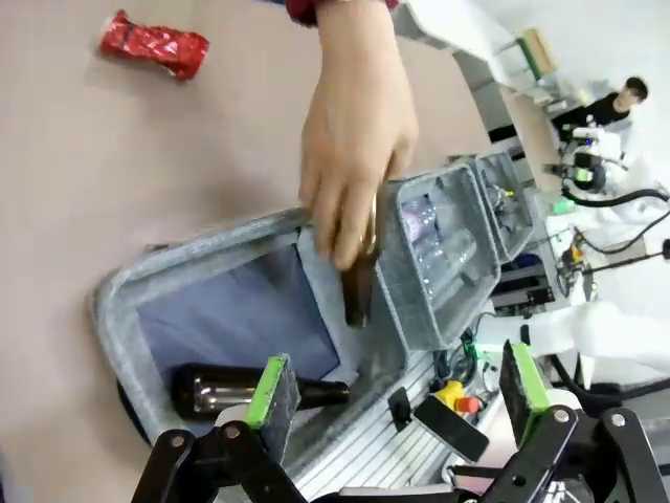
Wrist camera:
Is the spot at pixel (473,484) set back farther from the camera than the red dented can located at (155,47)? Answer yes or no.
Answer: Yes.
Camera-to-spot at pixel (588,233) range?
Answer: Maybe 1.860 m.
Checking: how far is the red dented can located at (155,47) from the spot at pixel (300,58)?
Answer: I get 0.265 m.
Can you tell how much farther the camera is from the spot at pixel (21,345) than from the spot at pixel (248,489)?
Answer: About 0.157 m.
Check if the spot at pixel (300,58) is closer to camera than the spot at pixel (339,180). Answer yes or no.
Answer: No.
From this vantage point, how far off is the spot at pixel (329,275)?
Answer: Its depth is about 0.466 m.
Find the real distance, not the image one, between the spot at pixel (473,484) and the spot at pixel (21,345).
Answer: That's roughly 0.877 m.
